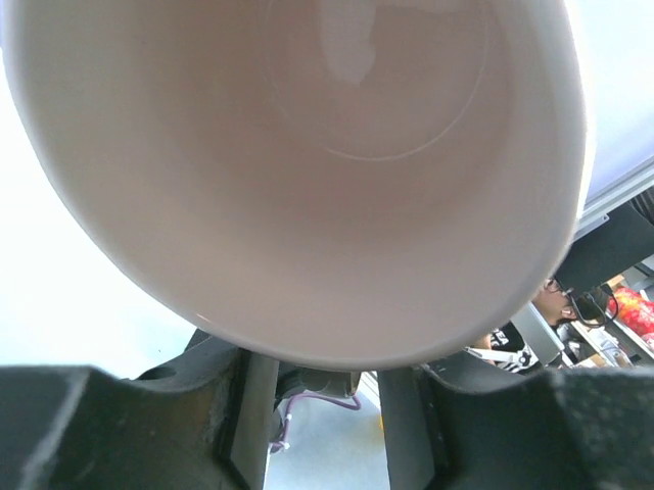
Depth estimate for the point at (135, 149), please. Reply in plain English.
In this image, the depth of the point at (135, 149) is roughly 87 mm.
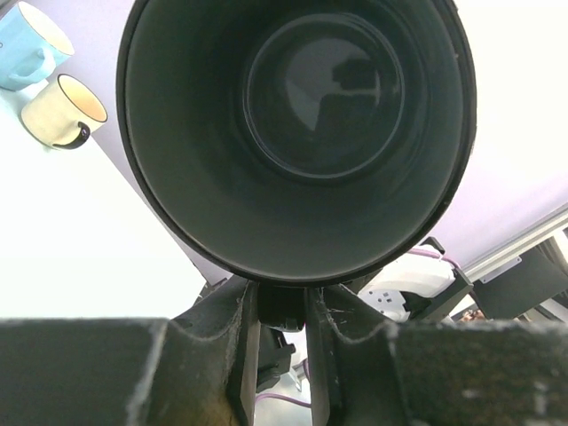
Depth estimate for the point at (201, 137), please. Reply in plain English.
In this image, the depth of the point at (201, 137) is roughly 125 mm.
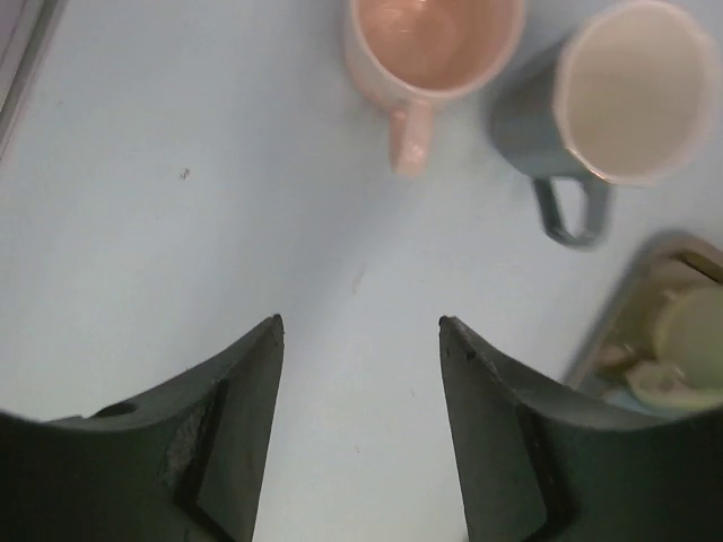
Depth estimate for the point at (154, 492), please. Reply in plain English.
In this image, the depth of the point at (154, 492) is roughly 61 mm.
